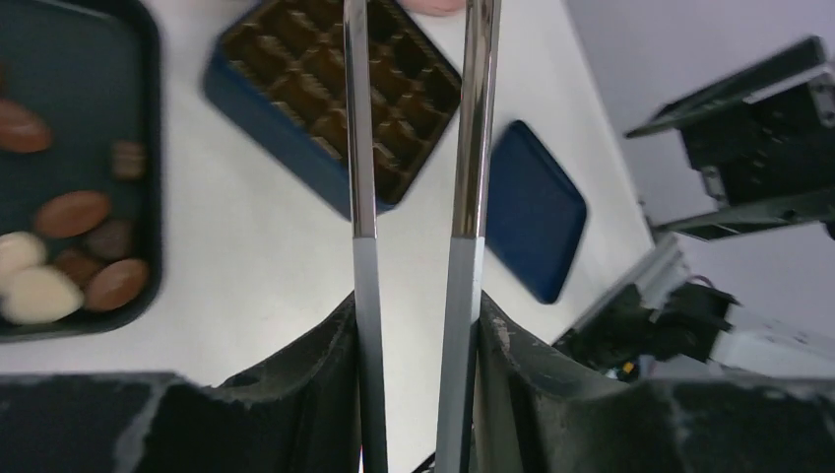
Could you tell me the width of the chocolate at pixel (77, 211)?
about 2.6 cm
Identify the one closer to the camera: the lid at pixel (538, 211) or the chocolate at pixel (77, 211).
the chocolate
